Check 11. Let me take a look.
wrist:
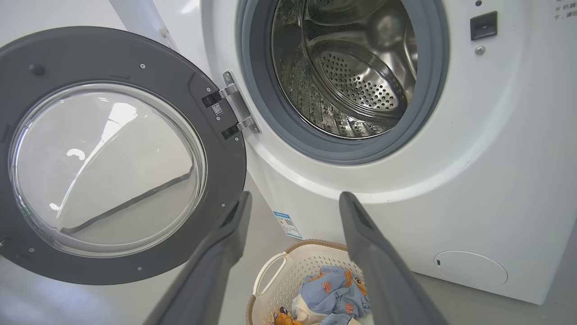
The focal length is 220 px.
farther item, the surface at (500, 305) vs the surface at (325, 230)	the surface at (325, 230)
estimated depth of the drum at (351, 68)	0.60 meters
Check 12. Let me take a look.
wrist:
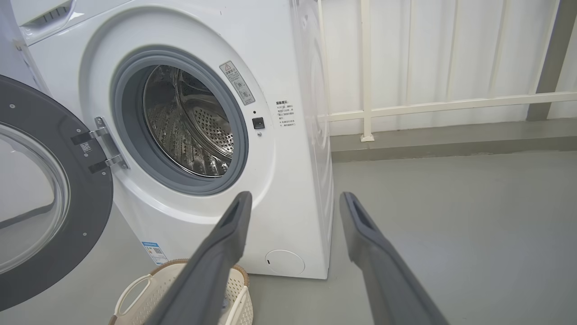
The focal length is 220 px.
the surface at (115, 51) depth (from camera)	0.42 meters
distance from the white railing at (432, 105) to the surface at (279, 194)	1.03 meters
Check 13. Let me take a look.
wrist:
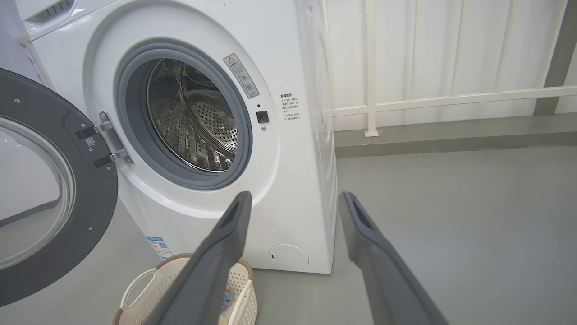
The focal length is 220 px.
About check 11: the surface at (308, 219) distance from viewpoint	0.57 meters
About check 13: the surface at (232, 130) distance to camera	0.81 meters
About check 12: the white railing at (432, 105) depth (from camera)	1.09 meters
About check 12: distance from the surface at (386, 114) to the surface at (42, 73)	1.27 meters
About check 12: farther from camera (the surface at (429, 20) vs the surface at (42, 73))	the surface at (429, 20)
